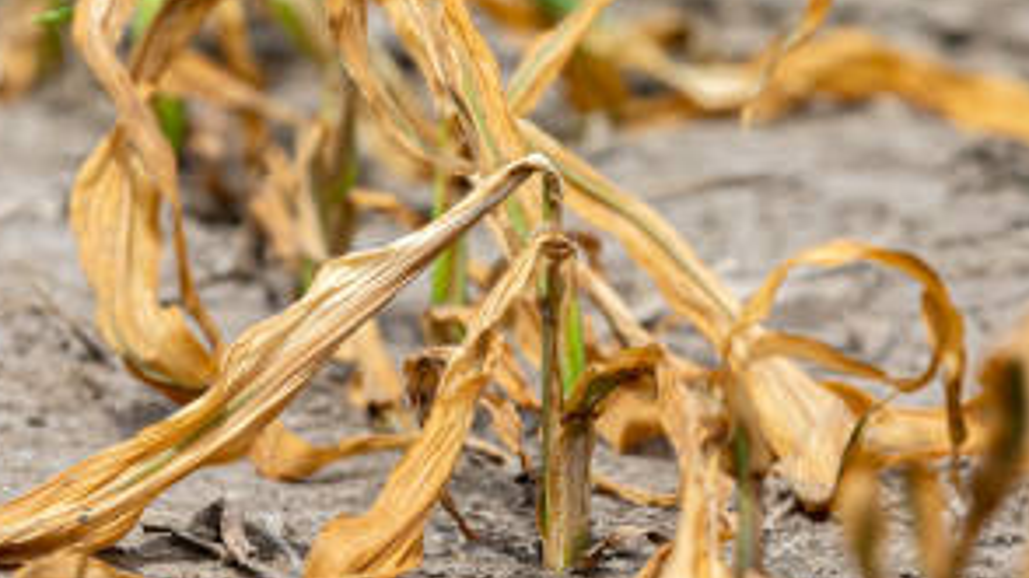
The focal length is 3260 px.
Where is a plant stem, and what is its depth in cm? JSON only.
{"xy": [554, 404], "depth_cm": 58.0}
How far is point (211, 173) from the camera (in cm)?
79.4
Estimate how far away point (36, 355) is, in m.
0.70
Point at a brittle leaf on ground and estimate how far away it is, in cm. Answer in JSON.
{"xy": [337, 544], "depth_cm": 56.1}
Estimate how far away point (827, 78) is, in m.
0.87
